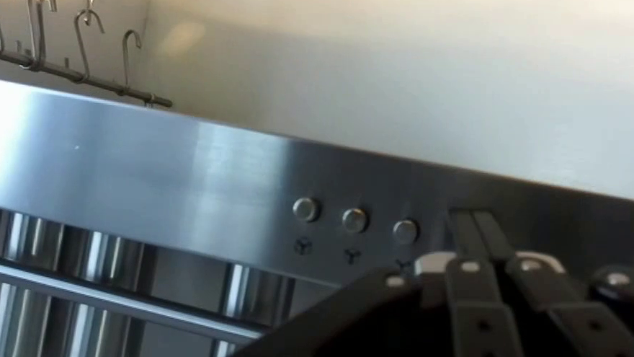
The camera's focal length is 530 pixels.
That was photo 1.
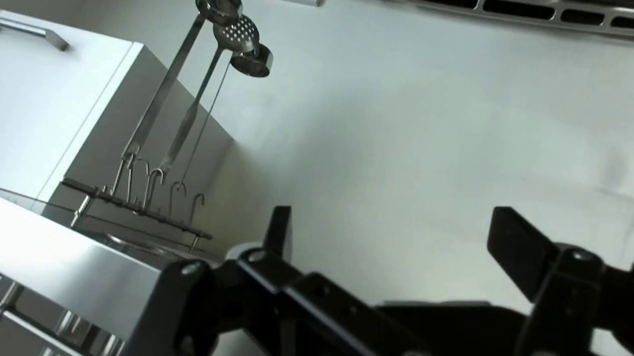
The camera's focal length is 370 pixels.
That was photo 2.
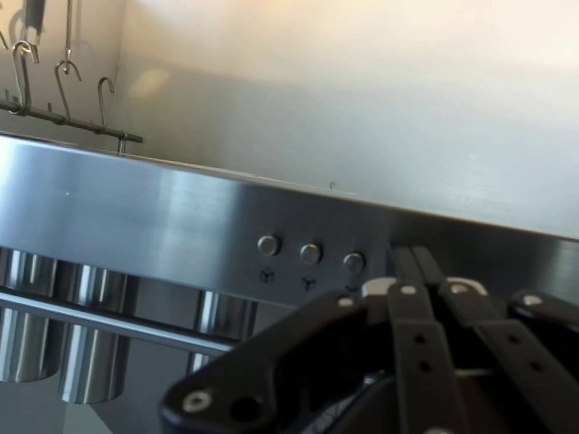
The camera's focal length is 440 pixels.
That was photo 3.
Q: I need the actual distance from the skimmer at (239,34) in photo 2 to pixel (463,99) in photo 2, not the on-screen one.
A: About 47.9 cm.
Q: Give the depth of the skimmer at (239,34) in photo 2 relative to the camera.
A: Its depth is about 59.6 cm.
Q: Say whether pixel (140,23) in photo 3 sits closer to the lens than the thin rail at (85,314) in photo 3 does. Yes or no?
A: No
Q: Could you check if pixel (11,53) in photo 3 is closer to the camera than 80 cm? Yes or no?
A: Yes
